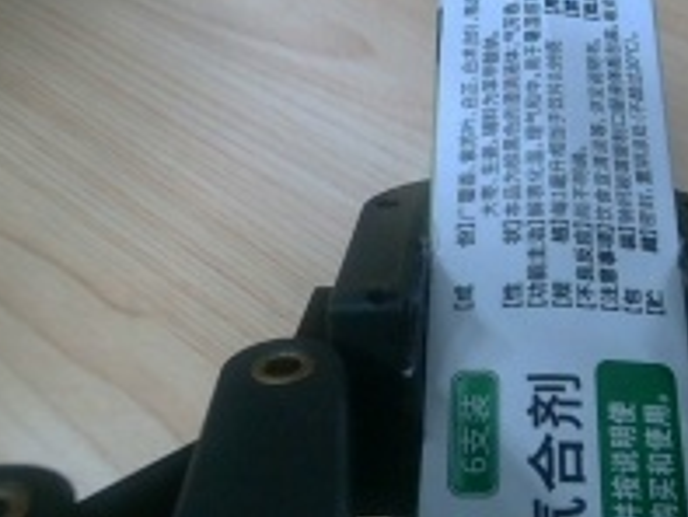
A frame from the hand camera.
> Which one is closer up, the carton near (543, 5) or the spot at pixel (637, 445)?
spot at pixel (637, 445)
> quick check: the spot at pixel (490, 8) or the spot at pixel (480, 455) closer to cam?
spot at pixel (480, 455)
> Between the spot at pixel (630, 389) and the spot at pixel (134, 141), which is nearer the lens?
spot at pixel (630, 389)
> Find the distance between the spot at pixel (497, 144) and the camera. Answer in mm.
89
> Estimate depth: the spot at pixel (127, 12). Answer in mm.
233
